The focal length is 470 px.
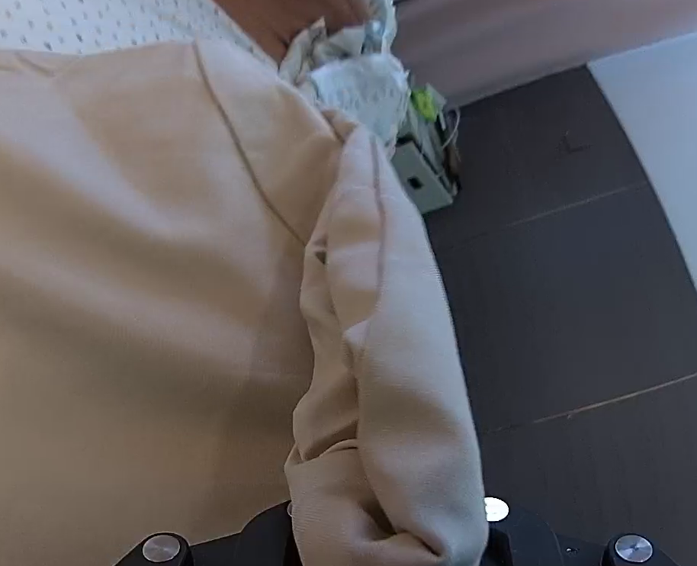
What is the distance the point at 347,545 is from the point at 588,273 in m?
1.582

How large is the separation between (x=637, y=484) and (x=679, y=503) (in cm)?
15.5

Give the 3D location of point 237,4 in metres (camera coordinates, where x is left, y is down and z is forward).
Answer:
(0.177, -0.421, 0.611)

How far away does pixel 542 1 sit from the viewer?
4.427ft

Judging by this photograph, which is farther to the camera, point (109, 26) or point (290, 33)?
point (290, 33)

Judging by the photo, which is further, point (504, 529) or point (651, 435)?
point (651, 435)

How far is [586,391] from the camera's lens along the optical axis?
1299 mm

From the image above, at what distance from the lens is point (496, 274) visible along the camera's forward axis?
1.594m

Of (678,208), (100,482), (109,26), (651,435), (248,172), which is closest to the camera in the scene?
(100,482)

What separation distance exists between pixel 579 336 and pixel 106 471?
1497 mm

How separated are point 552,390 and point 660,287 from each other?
49.7cm

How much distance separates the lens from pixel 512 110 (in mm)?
1774

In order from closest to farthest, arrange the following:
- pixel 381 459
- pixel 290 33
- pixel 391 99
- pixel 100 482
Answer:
pixel 381 459, pixel 100 482, pixel 290 33, pixel 391 99

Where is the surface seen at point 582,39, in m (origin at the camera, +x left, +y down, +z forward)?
(-0.900, -0.980, 1.509)

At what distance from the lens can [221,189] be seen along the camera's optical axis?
0.520 feet

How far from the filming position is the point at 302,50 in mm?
737

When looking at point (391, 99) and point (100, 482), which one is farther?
point (391, 99)

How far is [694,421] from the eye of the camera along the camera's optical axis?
1088 mm

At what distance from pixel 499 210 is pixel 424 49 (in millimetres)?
669

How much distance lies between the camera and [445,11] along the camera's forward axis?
4.611ft

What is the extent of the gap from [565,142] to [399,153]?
687 millimetres

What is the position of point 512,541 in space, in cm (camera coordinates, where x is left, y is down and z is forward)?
(-2.6, 4.2, 6.5)

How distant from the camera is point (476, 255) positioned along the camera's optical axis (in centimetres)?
165.5
